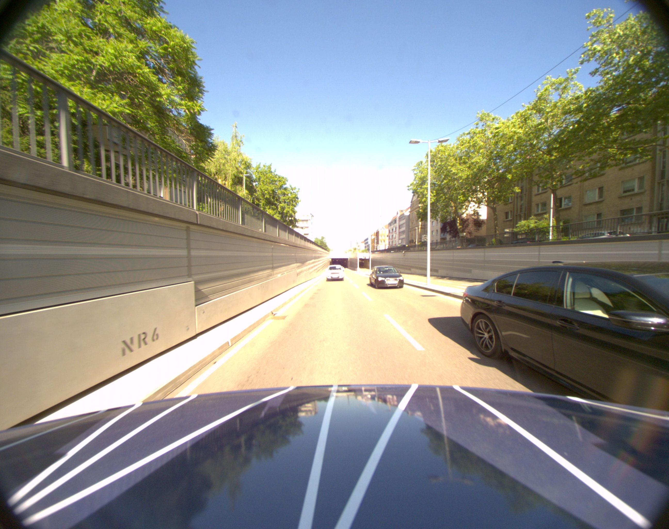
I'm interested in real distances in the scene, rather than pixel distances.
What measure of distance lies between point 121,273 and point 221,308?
2.70 m

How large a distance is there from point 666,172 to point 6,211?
36061 mm

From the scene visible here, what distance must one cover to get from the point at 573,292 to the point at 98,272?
247 inches

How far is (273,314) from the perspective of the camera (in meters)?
7.77

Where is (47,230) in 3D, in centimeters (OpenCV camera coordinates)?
(-282, -36, 230)

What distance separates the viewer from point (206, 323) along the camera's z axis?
4936 mm

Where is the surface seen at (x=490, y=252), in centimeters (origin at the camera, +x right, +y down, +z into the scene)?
(1416, -132, 2156)

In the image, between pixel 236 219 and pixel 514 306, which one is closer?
pixel 514 306

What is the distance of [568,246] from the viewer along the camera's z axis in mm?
14249

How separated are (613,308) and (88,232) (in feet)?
21.4

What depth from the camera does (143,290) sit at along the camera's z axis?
11.3 feet

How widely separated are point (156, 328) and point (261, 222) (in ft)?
21.3

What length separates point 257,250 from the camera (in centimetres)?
841

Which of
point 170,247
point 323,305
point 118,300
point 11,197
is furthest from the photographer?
point 323,305

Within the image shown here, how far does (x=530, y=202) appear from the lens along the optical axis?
3376cm

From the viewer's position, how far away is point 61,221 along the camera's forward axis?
242 centimetres

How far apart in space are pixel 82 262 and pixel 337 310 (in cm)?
685

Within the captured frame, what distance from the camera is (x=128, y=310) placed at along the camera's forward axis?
10.3 feet

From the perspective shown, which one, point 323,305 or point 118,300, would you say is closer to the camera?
point 118,300

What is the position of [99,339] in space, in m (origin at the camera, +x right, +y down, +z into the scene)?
(-2.76, 0.84, 2.74)

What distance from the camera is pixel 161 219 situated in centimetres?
361

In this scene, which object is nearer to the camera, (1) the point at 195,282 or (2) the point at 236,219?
(1) the point at 195,282

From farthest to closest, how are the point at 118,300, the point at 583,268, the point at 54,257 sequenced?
the point at 583,268, the point at 118,300, the point at 54,257
